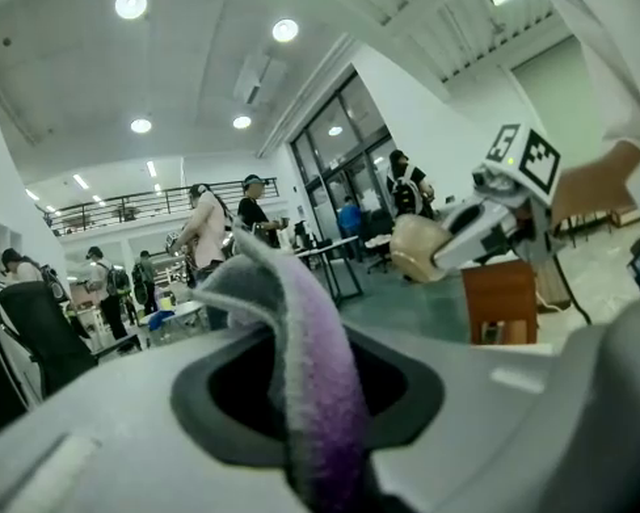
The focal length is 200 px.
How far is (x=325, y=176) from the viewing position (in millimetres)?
5345

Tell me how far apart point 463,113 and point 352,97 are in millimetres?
2705

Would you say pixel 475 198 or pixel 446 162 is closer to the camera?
pixel 475 198

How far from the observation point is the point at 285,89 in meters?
4.320

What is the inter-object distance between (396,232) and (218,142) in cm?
691.9

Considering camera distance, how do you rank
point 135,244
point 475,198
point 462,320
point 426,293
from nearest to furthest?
point 475,198, point 462,320, point 426,293, point 135,244

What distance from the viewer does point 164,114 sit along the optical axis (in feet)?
11.598

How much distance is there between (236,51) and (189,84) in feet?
4.866

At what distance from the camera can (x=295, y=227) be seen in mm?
5902

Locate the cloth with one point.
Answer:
[307, 375]

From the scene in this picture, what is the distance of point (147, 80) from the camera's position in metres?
2.366

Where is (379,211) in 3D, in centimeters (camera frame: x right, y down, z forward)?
(132.5, -95.3, 423.0)

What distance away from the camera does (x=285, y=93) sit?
4393 millimetres

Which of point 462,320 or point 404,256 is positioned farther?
point 462,320

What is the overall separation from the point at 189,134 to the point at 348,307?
6.414 metres

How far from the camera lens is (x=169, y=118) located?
3762mm

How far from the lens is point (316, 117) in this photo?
4845 mm

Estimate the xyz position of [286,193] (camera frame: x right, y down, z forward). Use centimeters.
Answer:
(-110.5, -210.4, 632.3)
